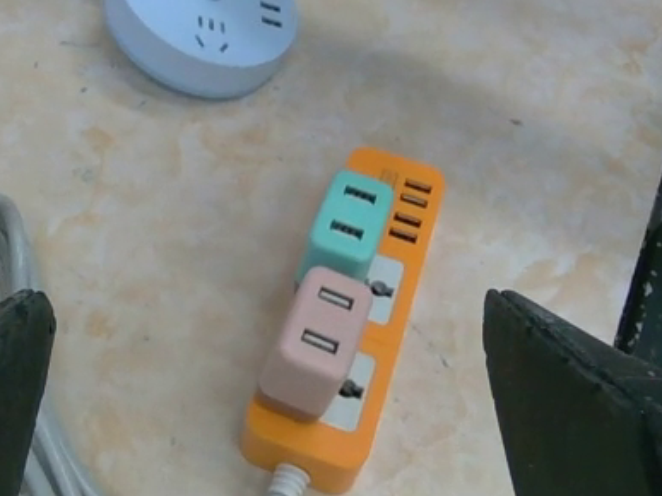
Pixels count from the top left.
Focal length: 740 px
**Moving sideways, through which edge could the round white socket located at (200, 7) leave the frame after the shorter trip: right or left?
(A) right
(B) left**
B

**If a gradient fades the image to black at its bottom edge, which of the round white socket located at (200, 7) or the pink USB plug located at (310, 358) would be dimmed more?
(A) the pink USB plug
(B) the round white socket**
A

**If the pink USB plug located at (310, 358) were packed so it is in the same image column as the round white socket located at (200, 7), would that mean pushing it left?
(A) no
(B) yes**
B

